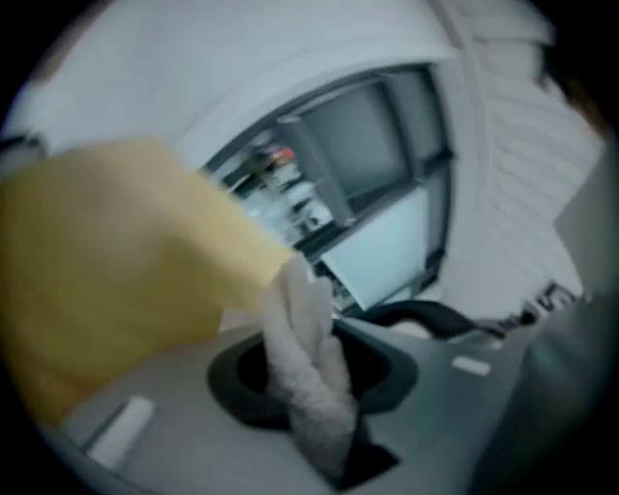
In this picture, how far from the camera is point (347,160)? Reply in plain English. That's 106.1 centimetres.
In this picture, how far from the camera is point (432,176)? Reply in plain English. That's 106.9 centimetres.
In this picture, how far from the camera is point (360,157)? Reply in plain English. That's 104.9 centimetres.
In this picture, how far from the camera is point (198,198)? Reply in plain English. That's 22.4 centimetres.
